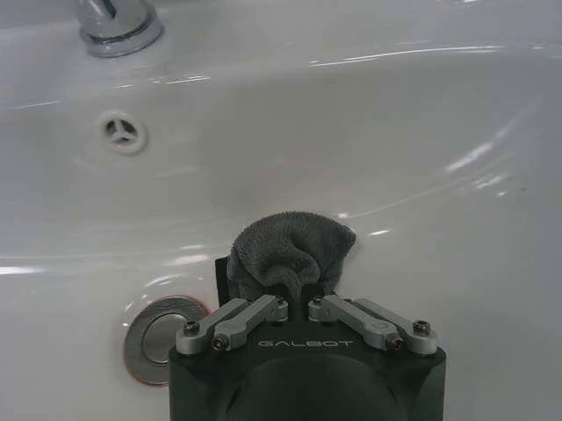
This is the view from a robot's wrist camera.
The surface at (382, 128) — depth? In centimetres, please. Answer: About 22.1 centimetres.
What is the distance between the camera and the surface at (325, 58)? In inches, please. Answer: About 8.1 inches.
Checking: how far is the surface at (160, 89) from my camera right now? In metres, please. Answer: About 0.206 metres.
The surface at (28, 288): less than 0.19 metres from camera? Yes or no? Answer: No.
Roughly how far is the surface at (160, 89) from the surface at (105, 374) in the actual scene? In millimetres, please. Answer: About 194 millimetres.
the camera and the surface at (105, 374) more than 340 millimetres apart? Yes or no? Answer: No.
